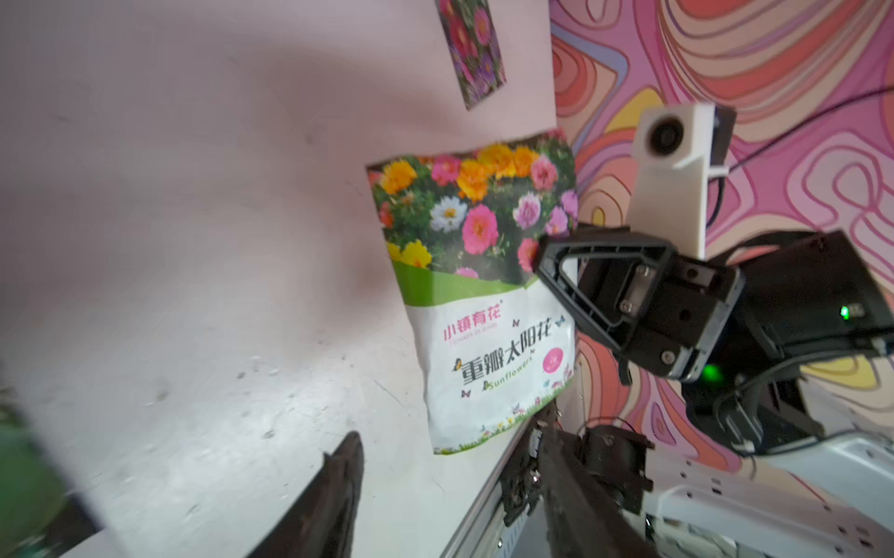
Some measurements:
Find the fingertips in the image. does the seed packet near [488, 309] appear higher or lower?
Higher.

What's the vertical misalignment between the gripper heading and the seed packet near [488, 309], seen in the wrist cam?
Up by 0.5 centimetres.

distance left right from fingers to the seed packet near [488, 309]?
Right by 2.0 centimetres.

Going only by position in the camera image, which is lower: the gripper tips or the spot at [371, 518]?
The spot at [371, 518].

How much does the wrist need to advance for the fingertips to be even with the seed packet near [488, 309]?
6.7 centimetres.

